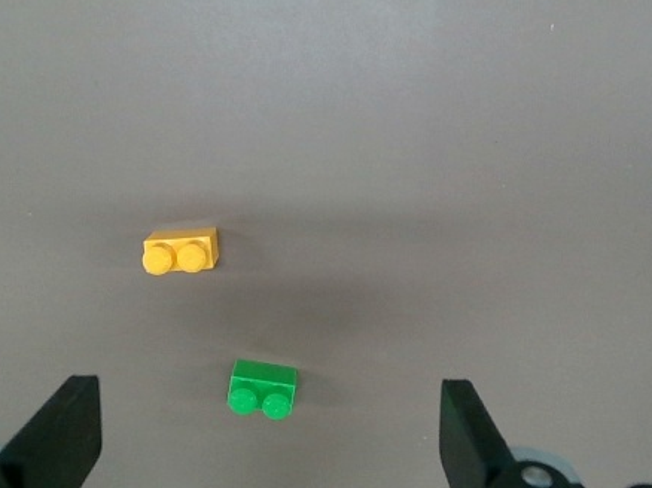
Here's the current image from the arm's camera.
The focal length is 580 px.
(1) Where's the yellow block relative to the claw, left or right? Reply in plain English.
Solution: To line up with the yellow block, the gripper must shift left.
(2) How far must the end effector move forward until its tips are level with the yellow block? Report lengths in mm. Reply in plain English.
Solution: Looking down the gripper's axis, the fingertips are behind the yellow block by 359mm.
